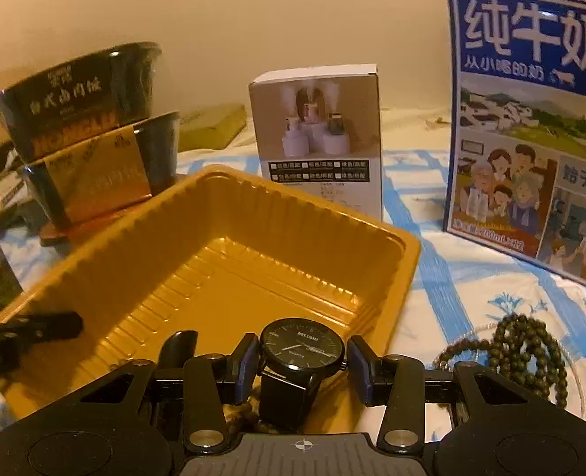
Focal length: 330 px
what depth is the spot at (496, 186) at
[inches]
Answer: 11.5 in
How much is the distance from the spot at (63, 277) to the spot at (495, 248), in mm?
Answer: 401 mm
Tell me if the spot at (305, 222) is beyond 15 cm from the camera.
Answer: yes
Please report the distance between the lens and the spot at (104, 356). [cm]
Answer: 21.1 cm
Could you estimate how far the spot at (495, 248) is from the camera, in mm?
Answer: 316 mm
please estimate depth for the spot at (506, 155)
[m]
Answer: 0.270 m
